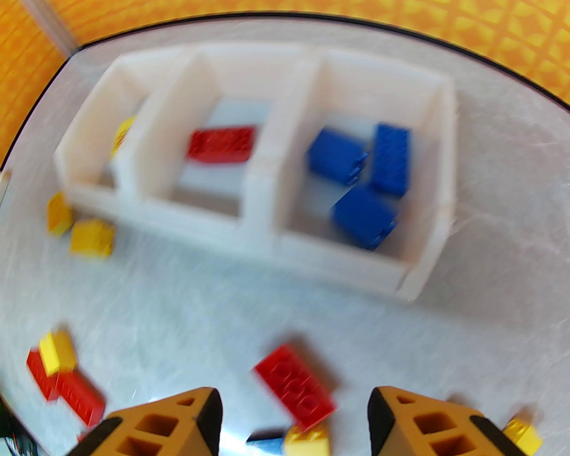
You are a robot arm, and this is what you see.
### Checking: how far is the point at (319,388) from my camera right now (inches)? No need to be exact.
~8 inches

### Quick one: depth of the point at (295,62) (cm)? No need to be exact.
~21 centimetres

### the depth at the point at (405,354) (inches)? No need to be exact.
~8 inches

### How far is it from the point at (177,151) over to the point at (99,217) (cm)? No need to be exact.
~13 centimetres

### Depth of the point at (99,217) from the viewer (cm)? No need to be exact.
~29 centimetres

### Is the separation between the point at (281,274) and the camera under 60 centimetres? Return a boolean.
true

